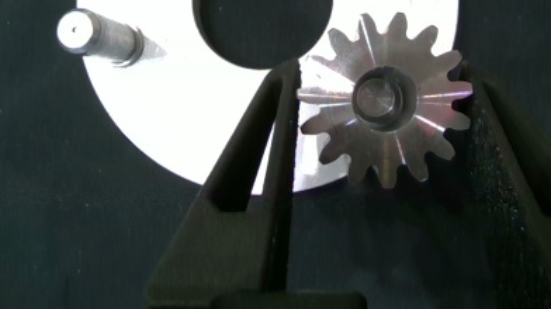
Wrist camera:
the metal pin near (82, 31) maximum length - 0.027 m.
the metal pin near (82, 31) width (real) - 0.013 m.
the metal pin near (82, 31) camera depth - 0.134 m.
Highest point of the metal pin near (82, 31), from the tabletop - 0.035 m.
